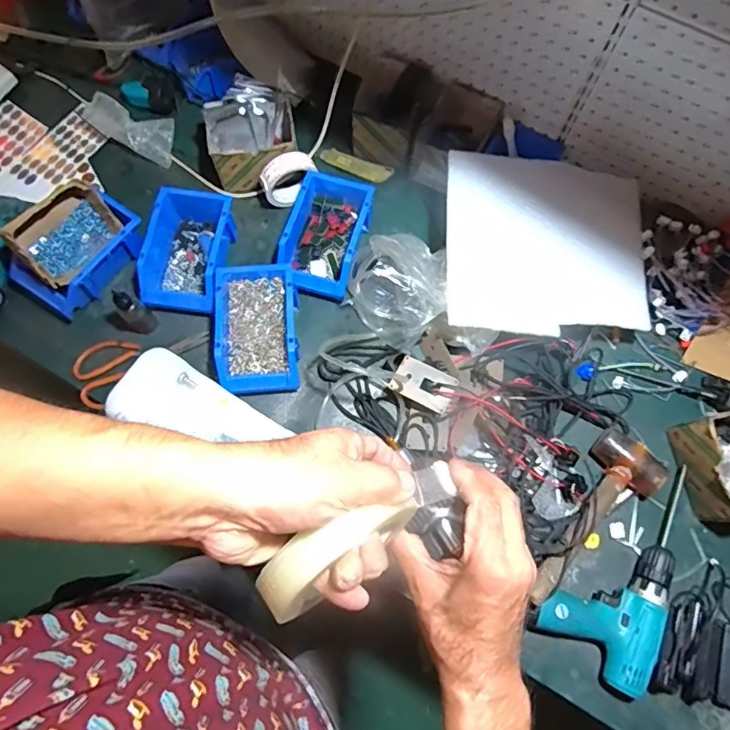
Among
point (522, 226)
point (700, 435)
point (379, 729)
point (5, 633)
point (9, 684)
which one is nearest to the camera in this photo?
point (9, 684)

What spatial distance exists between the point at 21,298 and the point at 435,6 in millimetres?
796

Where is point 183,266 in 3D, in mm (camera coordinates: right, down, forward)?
(-301, -165, 853)

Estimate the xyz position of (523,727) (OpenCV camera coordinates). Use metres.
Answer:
(0.104, 0.237, 0.338)

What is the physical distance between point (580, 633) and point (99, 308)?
0.860 metres

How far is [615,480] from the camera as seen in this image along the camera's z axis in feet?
2.327

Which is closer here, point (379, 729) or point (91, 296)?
point (91, 296)

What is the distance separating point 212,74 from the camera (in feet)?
2.934

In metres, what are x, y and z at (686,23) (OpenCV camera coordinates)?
(0.391, -0.417, 0.606)

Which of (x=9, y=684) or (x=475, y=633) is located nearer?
(x=9, y=684)

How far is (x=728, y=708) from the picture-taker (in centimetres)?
66.1

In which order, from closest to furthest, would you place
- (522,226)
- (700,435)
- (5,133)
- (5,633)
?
(5,633) < (700,435) < (522,226) < (5,133)

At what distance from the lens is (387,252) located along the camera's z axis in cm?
72.1

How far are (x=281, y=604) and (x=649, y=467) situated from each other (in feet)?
1.966

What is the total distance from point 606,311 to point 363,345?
1.205 ft

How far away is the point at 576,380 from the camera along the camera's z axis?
79.1 centimetres

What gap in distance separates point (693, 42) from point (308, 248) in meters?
0.587

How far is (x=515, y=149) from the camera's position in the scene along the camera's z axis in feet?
2.787

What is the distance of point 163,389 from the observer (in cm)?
67.0

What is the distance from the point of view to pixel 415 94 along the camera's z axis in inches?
35.31

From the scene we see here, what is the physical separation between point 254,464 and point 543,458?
0.551 metres

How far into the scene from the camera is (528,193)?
2.529 ft

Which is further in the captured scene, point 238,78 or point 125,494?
point 238,78
